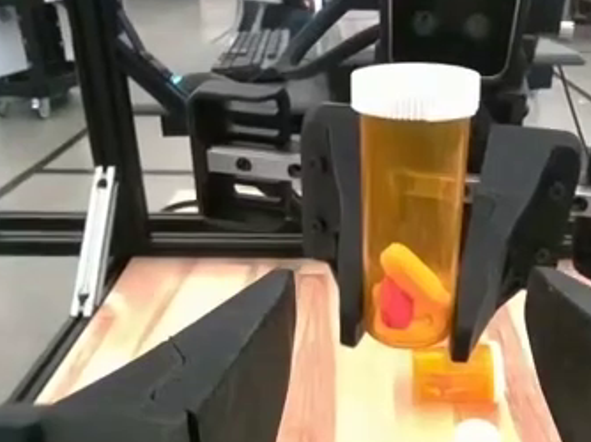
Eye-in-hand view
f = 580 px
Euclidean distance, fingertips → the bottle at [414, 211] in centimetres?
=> 2.1
